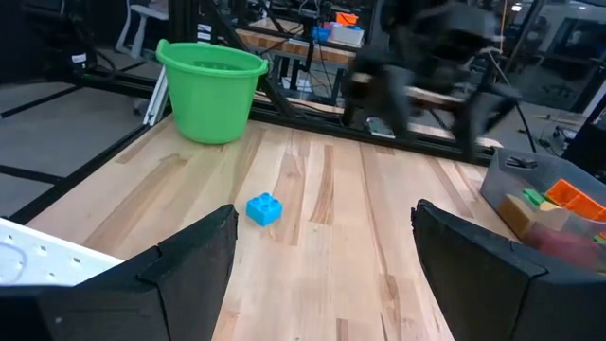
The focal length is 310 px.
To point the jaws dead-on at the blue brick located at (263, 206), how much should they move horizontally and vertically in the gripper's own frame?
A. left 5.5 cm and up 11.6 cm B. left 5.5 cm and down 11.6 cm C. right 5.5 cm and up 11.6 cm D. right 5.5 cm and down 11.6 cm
B.
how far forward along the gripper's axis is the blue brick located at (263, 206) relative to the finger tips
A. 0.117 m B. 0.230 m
B.
